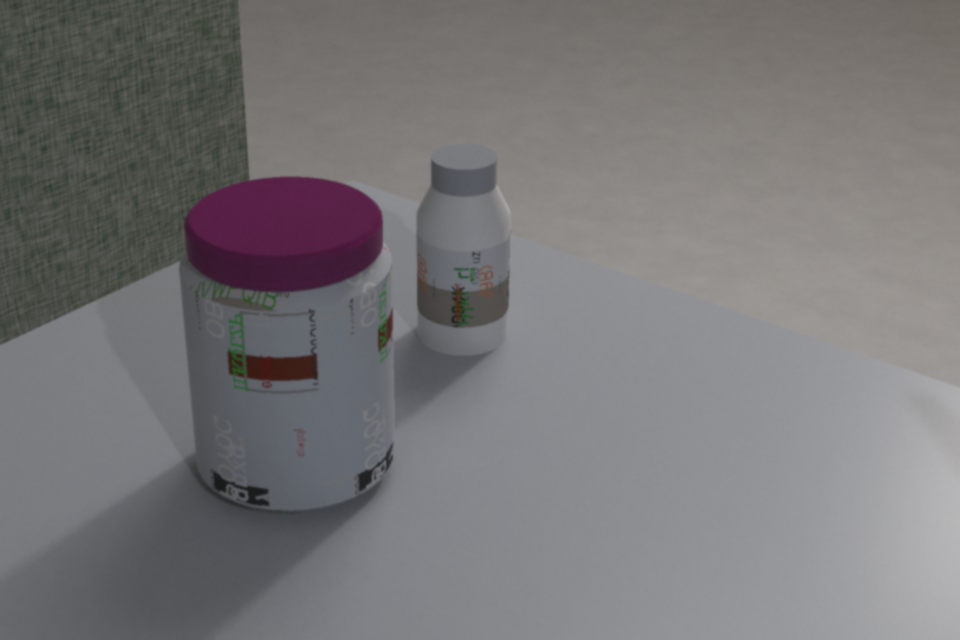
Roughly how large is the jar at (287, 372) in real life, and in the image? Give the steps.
Real span ≈ 13.2 cm
Edges: (282, 177), (292, 513)
Apparent span = sqrt((292 - 282)^2 + (513 - 177)^2) = 336 px
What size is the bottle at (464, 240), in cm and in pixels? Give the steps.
Real span ≈ 9.8 cm
Edges: (464, 144), (464, 355)
Apparent span = 355 - 144 = 211 px
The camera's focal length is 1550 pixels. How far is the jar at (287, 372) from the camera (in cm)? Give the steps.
Depth = focal length * real span / apparent span = 1550 * 13.2 / 336 = 60.9 cm
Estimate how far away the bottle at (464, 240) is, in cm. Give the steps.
Depth = focal length * real span / apparent span = 1550 * 9.8 / 211 = 72.0 cm
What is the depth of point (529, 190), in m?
2.76
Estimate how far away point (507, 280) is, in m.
0.72
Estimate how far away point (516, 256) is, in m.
0.81
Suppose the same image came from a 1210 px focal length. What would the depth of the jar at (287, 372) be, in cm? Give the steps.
Depth = focal length * real span / apparent span = 1210 * 13.2 / 336 = 47.5 cm
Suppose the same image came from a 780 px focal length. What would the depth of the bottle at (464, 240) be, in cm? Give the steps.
Depth = focal length * real span / apparent span = 780 * 9.8 / 211 = 36.2 cm
